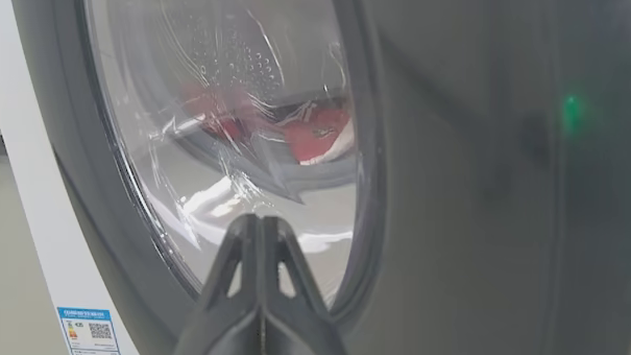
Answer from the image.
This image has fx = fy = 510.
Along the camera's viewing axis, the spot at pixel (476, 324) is 11.6 cm out.
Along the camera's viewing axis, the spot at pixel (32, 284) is 78.0 cm out.
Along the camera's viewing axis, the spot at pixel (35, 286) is 77.6 cm out.
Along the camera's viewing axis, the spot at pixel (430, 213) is 11.5 cm out.
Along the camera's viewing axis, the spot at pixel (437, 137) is 10.8 cm out.
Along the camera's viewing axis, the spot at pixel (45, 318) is 71.9 cm out.
